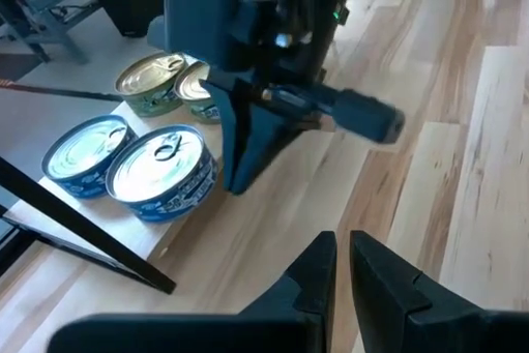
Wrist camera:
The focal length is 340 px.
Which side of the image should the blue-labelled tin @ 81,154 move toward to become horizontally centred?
Right
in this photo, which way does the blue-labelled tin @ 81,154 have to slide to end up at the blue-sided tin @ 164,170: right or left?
Right
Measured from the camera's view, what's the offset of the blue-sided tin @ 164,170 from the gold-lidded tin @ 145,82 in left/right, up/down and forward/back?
67 millimeters right / 104 millimeters down / 102 millimeters back
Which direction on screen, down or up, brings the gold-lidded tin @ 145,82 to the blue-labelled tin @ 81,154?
Down
